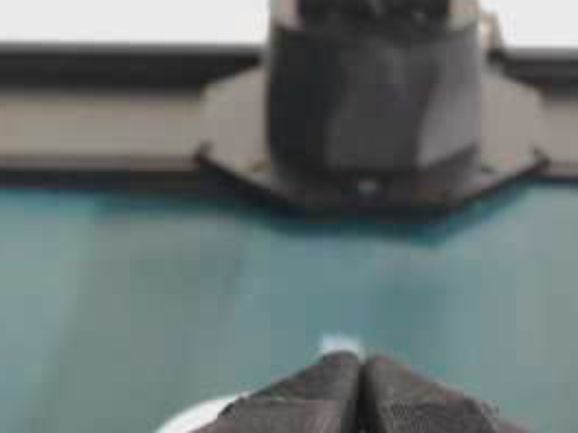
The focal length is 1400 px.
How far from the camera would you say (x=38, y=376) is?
2.079 ft

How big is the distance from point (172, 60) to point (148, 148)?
11.8 centimetres

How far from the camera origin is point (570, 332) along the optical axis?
0.647 meters

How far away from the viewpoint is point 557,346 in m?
0.637

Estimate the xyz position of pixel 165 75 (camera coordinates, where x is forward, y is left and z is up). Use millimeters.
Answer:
(943, 81, 93)

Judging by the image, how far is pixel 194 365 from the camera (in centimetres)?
63.5

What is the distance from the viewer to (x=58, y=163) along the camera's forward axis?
31.83 inches

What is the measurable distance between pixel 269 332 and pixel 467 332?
93 mm

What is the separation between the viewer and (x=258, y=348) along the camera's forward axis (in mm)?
647

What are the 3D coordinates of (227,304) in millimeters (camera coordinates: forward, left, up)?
(684, 30, -43)

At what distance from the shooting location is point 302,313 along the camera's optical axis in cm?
67.2

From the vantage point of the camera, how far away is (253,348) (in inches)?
25.47

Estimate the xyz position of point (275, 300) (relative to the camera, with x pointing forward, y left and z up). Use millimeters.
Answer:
(684, 6, -41)

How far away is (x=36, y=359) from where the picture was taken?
25.49 inches
